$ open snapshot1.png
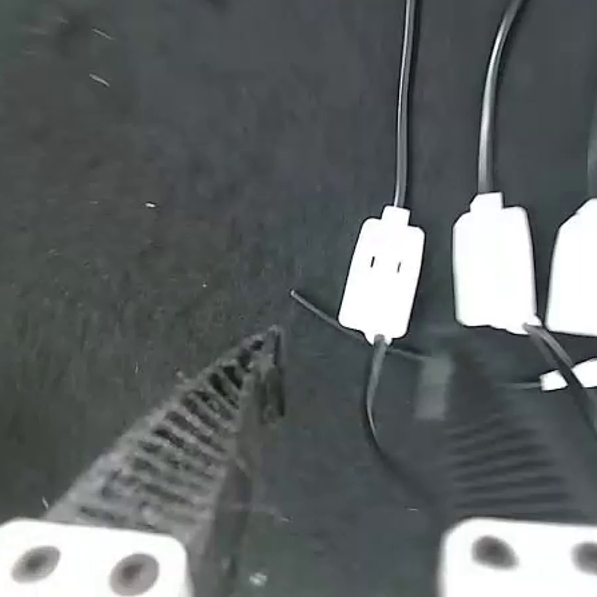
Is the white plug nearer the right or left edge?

right

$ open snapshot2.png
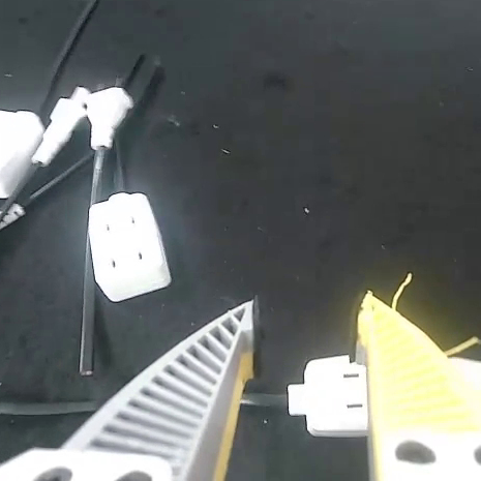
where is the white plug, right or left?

left

